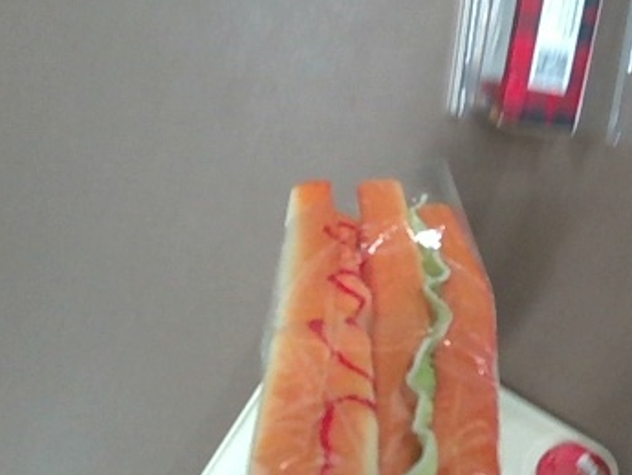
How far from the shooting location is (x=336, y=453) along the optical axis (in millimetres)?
114

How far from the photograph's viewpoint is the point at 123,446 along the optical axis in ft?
1.748

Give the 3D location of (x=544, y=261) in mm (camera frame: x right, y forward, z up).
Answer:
(157, 468, -16)

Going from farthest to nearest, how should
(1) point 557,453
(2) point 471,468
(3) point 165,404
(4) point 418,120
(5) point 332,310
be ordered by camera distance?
(3) point 165,404 → (1) point 557,453 → (4) point 418,120 → (5) point 332,310 → (2) point 471,468

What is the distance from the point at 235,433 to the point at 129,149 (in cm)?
21.0

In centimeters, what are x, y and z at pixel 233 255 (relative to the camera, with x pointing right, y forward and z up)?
(-5.4, 49.0, -1.2)

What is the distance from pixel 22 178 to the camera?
19.35 inches

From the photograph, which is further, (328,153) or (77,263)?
(77,263)

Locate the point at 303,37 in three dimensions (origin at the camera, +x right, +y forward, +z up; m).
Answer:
(-0.007, 0.450, 0.125)

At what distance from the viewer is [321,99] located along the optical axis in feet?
1.504

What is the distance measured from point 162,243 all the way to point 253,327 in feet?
0.274

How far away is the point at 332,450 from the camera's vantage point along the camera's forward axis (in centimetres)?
11.5

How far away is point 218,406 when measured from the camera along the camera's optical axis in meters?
0.518

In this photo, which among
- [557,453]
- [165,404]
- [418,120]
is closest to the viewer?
[418,120]

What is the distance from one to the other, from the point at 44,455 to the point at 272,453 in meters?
0.478

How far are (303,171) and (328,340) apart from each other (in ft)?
1.139

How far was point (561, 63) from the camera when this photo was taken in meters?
0.330

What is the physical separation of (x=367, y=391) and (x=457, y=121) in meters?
0.355

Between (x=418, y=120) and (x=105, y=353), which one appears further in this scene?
(x=105, y=353)

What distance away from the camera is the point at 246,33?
17.87 inches

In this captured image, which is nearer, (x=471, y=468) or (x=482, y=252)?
(x=471, y=468)

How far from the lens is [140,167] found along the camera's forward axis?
0.482m

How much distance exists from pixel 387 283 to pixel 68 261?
40.4cm
